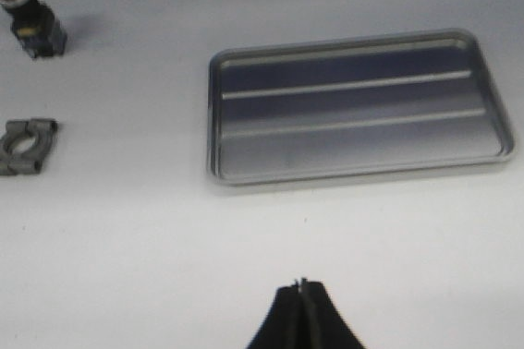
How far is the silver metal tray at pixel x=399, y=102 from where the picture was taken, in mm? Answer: 378mm
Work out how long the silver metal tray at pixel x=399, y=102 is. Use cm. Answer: 23.4cm
